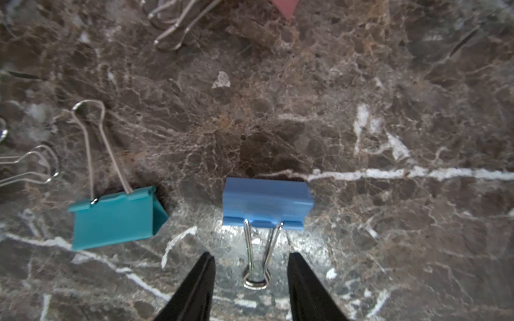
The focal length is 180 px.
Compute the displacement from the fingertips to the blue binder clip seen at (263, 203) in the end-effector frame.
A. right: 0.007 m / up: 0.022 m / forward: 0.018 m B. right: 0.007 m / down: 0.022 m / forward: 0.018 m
A
